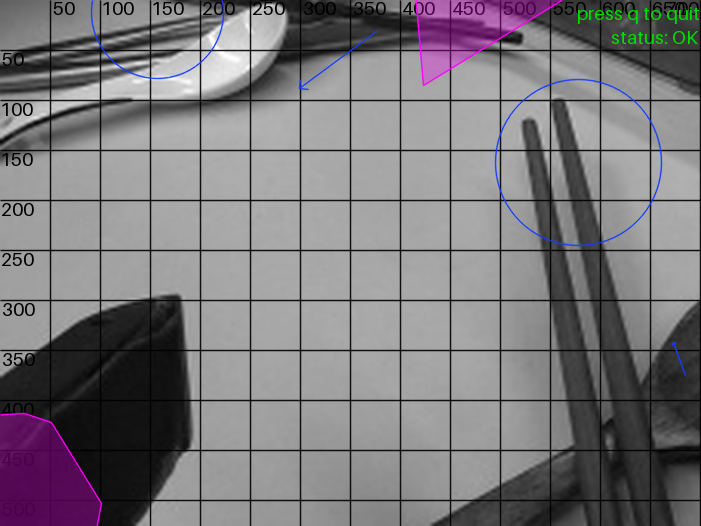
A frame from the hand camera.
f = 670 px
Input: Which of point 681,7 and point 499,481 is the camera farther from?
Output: point 681,7
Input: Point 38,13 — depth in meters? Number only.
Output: 0.382
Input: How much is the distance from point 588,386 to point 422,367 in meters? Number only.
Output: 0.046
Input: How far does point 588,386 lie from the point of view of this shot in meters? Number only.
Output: 0.132
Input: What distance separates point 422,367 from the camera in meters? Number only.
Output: 0.166
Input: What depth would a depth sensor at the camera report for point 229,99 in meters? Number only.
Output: 0.276
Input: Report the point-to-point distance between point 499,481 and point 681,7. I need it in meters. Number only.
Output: 0.159
